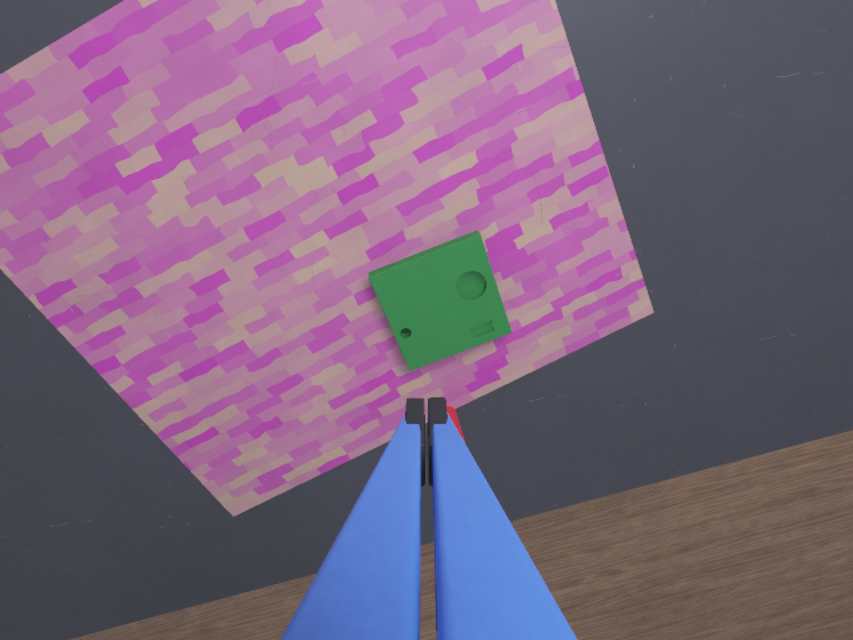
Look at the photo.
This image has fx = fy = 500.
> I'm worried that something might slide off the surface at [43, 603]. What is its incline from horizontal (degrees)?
Approximately 0 deg.
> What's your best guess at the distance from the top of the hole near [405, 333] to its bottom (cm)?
Approximately 1 centimetre.
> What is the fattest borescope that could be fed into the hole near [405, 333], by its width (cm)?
Approximately 1 centimetre.
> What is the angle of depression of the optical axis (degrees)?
Approximately 65 deg.
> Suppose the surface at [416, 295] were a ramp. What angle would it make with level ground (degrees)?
Approximately 0 deg.
